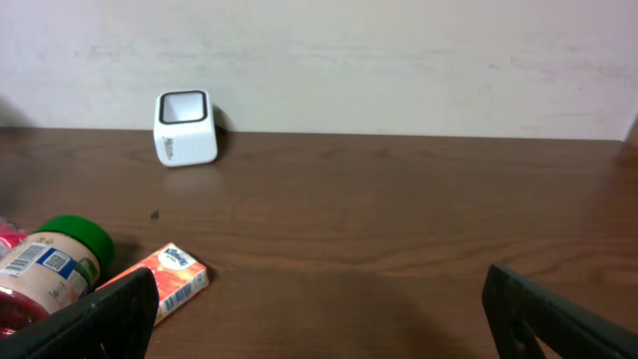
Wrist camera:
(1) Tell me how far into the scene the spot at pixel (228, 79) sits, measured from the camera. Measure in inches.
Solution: about 22.3 inches
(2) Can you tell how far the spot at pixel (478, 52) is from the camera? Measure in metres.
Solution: about 0.518 metres
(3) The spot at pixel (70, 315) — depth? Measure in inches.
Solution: about 2.7 inches
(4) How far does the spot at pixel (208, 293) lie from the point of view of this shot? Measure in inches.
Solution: about 11.6 inches
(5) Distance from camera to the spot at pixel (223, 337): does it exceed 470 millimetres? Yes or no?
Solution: no
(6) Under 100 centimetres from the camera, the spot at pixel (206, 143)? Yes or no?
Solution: yes
